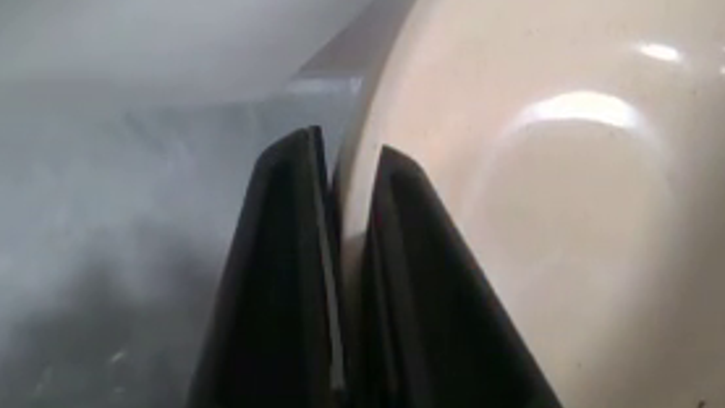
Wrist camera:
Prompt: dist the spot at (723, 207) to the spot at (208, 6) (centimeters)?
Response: 31.9 centimeters.

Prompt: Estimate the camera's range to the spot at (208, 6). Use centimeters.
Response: 44.2 centimeters.

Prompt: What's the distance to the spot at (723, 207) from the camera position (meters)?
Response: 0.182 meters.

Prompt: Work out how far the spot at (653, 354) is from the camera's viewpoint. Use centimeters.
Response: 18.4 centimeters.

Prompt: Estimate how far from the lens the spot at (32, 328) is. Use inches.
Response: 27.3 inches.

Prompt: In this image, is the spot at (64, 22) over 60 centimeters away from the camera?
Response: No.

